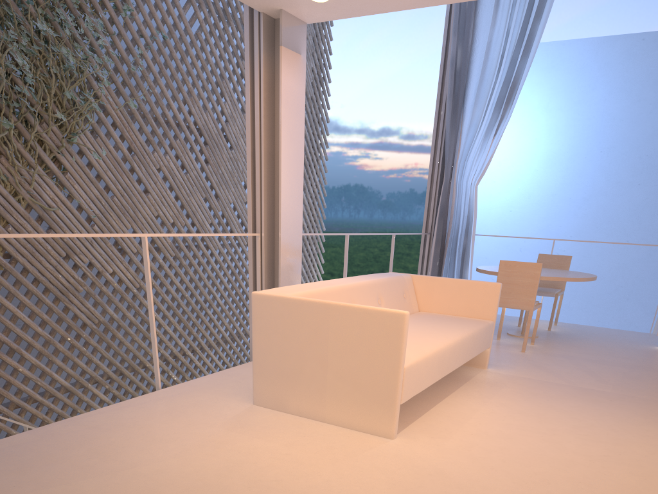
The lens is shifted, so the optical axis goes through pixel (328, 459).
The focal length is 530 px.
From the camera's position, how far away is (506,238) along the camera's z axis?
29.4ft

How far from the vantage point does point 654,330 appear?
12.0ft

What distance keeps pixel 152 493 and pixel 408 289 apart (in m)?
1.51

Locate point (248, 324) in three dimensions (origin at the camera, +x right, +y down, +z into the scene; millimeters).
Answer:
(-747, -1253, 4900)

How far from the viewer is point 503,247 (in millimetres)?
9019

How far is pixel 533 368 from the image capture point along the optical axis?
2296 mm

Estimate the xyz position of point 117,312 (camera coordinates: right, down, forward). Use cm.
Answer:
(-138, -96, 345)

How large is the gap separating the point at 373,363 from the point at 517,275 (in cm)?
142

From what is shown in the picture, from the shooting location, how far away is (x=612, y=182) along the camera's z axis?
313 inches

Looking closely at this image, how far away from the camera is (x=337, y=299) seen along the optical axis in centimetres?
174

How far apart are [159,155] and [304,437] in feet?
9.61

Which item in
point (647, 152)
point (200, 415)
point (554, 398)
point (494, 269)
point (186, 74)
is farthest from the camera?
point (647, 152)

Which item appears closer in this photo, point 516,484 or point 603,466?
point 516,484

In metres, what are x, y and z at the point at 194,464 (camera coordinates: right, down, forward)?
(-0.33, 0.01, 1.28)

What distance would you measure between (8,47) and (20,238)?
2.70 feet

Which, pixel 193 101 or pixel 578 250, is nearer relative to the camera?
pixel 193 101

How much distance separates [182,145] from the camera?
3594 mm

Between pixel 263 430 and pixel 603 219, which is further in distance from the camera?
pixel 603 219

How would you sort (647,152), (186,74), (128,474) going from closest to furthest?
(128,474), (186,74), (647,152)

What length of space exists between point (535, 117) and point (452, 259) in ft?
21.5

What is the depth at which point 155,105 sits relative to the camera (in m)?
3.39

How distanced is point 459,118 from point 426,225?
0.62 metres

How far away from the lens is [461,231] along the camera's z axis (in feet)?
11.3
